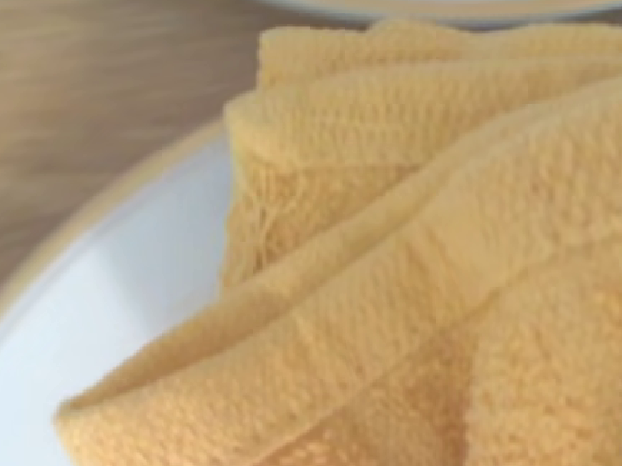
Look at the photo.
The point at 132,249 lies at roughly 16.9 cm from the camera.
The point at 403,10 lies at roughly 17.6 cm from the camera.
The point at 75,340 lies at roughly 16.7 cm from the camera.
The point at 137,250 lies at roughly 16.9 cm from the camera.
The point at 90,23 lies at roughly 18.4 cm from the camera.
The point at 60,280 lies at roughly 16.9 cm from the camera.
